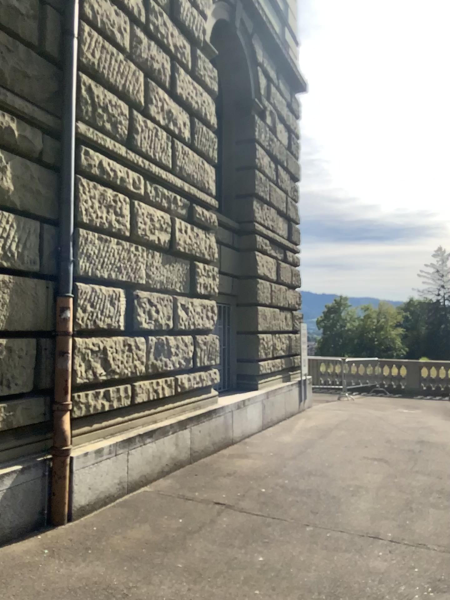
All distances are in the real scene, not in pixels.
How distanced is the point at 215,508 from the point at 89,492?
1144 millimetres

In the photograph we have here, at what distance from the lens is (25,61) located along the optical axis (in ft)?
14.1

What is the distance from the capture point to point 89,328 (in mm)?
4723

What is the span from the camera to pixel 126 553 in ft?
11.9

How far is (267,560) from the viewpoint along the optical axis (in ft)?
11.8

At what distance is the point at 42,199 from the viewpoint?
4.36 meters

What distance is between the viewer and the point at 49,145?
4527mm

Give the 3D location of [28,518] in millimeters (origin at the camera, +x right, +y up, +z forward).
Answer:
(-1561, -1788, 3943)

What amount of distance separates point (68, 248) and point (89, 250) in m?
0.32

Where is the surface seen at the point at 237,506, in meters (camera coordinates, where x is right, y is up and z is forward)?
(0.12, -1.96, 4.57)

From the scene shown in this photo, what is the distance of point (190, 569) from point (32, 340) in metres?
2.18

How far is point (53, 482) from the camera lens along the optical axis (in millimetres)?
4152

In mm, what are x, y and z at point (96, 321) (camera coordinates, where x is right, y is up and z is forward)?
(-1247, -269, 4824)

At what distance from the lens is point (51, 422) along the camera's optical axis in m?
4.22

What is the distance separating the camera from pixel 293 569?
3475 millimetres
